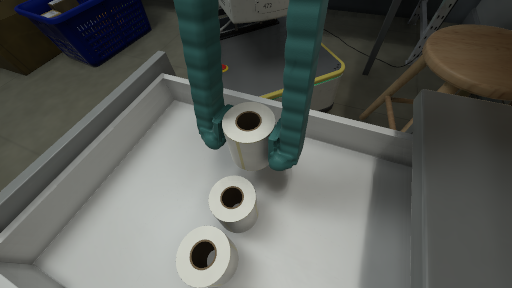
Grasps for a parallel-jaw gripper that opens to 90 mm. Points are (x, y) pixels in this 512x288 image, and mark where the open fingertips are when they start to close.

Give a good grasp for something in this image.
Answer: [[207, 221], [262, 191]]

